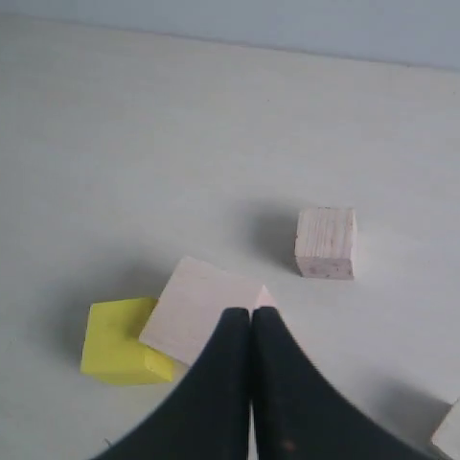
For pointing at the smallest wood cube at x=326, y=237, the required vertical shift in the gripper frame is down.
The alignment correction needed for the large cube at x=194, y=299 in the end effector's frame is 0.040 metres left and 0.130 metres down.
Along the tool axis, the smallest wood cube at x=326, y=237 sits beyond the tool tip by 0.283 metres.
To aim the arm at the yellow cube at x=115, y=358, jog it 0.108 metres left and 0.184 metres down.
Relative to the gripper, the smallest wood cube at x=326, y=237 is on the right.
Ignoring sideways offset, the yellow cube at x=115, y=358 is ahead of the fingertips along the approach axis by 0.234 metres.
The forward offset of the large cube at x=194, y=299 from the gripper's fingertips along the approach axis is 0.238 metres.
